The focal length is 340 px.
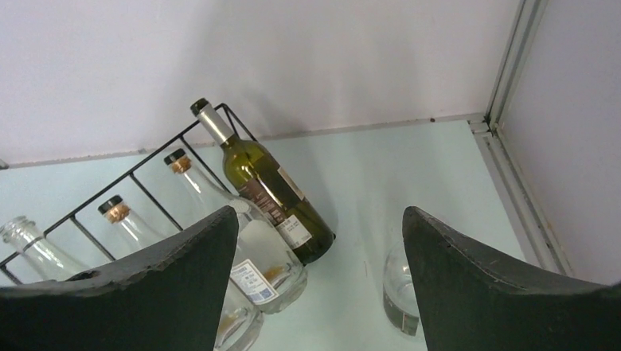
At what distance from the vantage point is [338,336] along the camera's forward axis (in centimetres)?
48.7

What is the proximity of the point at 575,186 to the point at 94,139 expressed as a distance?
0.957 meters

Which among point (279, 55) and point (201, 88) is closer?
point (279, 55)

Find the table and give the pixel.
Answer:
(325, 210)

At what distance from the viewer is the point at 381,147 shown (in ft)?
2.312

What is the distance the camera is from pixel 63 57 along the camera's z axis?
0.643 metres

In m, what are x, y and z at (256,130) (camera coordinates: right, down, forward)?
(-0.121, -0.103, 0.779)

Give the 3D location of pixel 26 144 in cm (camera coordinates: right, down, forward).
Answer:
(-66.4, -7.3, 81.1)

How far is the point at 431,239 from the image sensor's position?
0.109 metres

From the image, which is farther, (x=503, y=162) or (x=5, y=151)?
(x=5, y=151)

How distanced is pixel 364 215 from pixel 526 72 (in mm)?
396

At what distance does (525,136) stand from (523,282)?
2.247 ft

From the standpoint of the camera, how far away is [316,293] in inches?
20.94

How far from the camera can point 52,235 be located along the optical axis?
0.688 meters

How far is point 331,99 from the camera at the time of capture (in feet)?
2.357

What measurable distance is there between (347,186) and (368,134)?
0.148m

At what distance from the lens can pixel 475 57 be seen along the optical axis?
0.643m

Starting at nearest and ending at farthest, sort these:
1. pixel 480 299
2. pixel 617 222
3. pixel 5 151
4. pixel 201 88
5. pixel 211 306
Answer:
pixel 480 299 → pixel 211 306 → pixel 617 222 → pixel 201 88 → pixel 5 151
